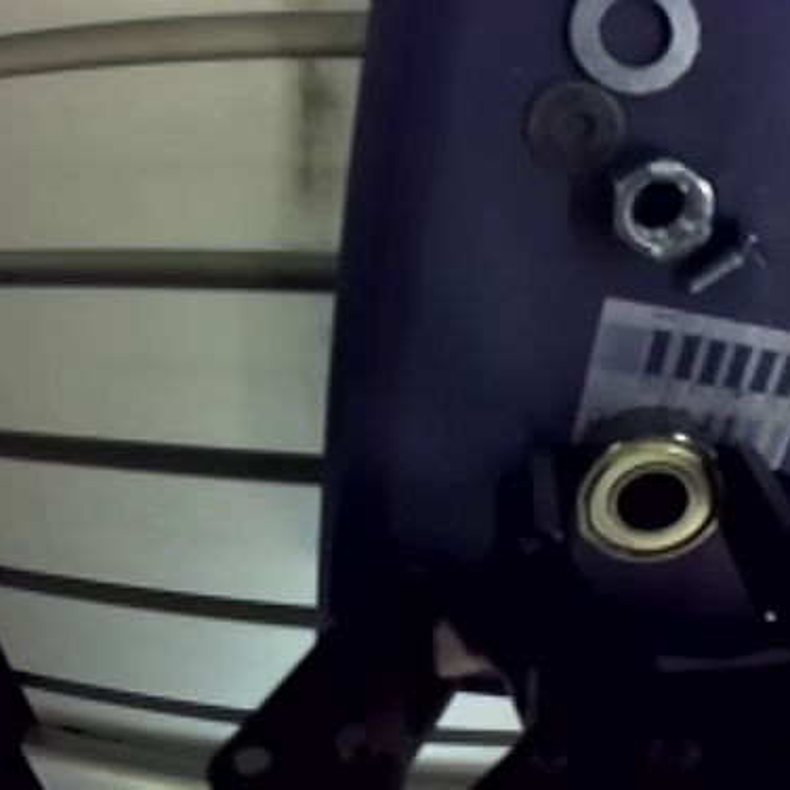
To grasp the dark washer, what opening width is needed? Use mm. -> The dark washer: about 18 millimetres.
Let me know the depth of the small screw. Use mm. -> The camera is 151 millimetres from the small screw.
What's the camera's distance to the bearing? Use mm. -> I'd estimate 177 millimetres.
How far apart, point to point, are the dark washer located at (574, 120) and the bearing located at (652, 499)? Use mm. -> I get 84 millimetres.
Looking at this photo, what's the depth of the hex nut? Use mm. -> Maybe 145 millimetres.
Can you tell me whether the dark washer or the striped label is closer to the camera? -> The dark washer sits closer.
